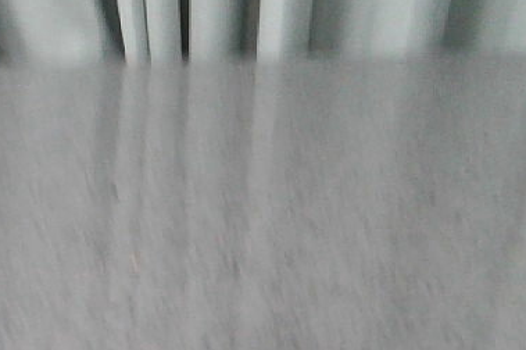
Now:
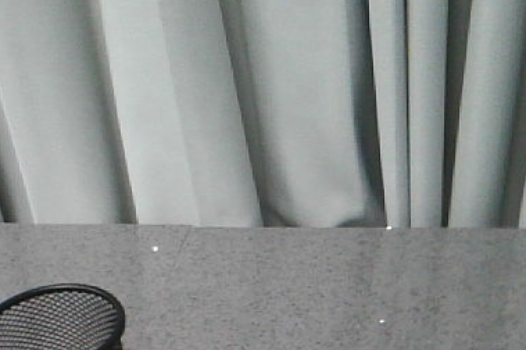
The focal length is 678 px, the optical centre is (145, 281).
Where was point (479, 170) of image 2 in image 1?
[215, 2]
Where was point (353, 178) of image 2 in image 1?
[88, 15]
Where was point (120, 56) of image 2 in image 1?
out of view
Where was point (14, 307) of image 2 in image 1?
out of view
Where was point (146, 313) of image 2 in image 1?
out of view
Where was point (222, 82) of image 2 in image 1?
out of view
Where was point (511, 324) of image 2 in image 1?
[248, 119]
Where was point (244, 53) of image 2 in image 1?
out of view
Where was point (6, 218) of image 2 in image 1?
out of view
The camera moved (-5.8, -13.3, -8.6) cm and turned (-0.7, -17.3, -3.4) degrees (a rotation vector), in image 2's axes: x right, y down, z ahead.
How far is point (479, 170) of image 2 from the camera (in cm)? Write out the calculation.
Same point in image 1: (215, 2)
Lens distortion: small
Without the rotation = (215, 2) rotated by (0.7, 17.3, 3.4) degrees = (455, -21)
Shift in y = -21 - 170 = -191 px
Pixels from centre = -21 - 281 = -302 px
Depth = (focal length * move down - pixels from centre * move ahead) / shift = (678 * (-13.3) - (-302) * (-8.6)) / (-191) = (-9017.4 - 2597.2) / (-191) = -11614.6 / (-191) = 60.8 cm
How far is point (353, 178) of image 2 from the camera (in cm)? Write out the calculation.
Same point in image 1: (88, 15)
Lens distortion: small
Without the rotation = (88, 15) rotated by (0.7, 17.3, 3.4) degrees = (312, 2)
Shift in y = 2 - 178 = -176 px
Pixels from centre = 2 - 281 = -279 px
Depth = (focal length * move down - pixels from centre * move ahead) / shift = (678 * (-13.3) - (-279) * (-8.6)) / (-176) = (-9017.4 - 2399.4) / (-176) = -11416.8 / (-176) = 64.9 cm
